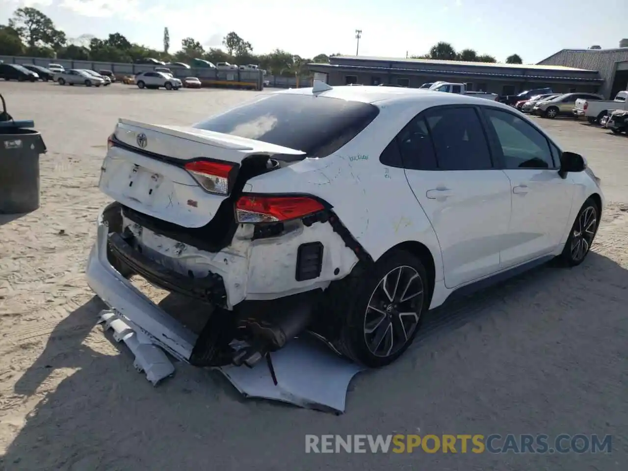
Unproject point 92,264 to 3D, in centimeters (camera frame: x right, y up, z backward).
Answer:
(-158, -21, -372)

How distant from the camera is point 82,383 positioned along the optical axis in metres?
3.16

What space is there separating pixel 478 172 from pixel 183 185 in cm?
222

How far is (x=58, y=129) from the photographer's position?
14.4 metres

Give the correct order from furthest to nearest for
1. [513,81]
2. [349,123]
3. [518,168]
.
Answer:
[513,81]
[518,168]
[349,123]

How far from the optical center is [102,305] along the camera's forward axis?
13.6 ft

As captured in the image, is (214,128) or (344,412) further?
(214,128)

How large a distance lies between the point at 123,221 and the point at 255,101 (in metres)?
1.37

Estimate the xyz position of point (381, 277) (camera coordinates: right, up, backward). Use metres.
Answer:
(0.42, -0.26, -3.22)

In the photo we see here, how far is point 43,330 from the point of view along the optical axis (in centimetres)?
373

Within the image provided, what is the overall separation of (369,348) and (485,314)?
1520 millimetres

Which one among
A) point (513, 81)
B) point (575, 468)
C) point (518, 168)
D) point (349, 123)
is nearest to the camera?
point (575, 468)

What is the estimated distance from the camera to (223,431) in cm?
282

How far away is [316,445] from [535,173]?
305 cm

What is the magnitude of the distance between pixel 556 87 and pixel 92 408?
178 feet

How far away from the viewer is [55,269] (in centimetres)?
478

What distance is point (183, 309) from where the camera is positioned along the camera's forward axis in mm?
4109

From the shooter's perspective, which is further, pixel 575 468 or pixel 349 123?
pixel 349 123

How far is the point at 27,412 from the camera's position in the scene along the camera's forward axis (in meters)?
2.89

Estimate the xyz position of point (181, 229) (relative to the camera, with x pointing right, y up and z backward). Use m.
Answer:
(-0.79, 0.04, -3.09)

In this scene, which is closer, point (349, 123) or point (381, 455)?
point (381, 455)

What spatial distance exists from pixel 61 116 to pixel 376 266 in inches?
709

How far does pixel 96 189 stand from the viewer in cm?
769
